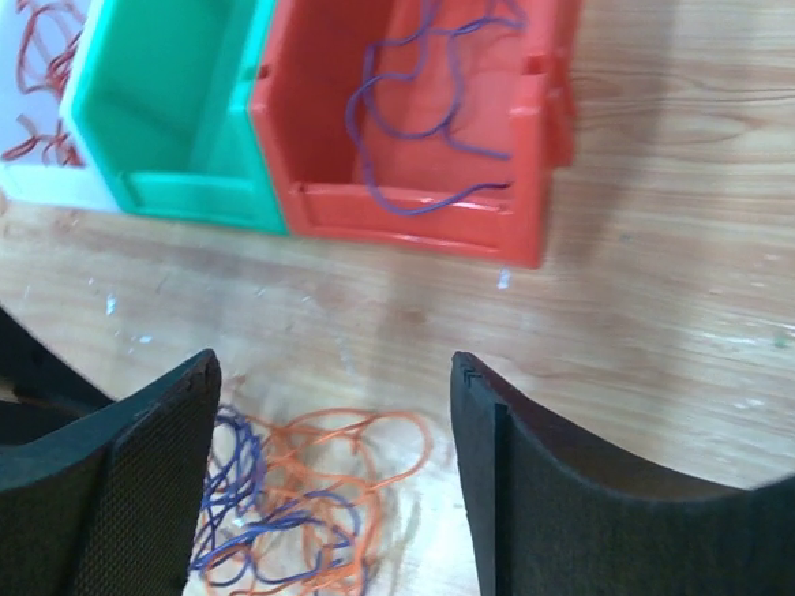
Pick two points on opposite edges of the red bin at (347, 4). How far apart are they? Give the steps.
Actual size ≈ 13.0 cm
Edge pixels: (257, 72), (573, 116)
Apparent size = sqrt((573 - 257)^2 + (116 - 72)^2) = 319 px
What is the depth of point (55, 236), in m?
0.420
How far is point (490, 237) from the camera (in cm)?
23.2
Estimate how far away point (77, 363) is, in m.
0.382
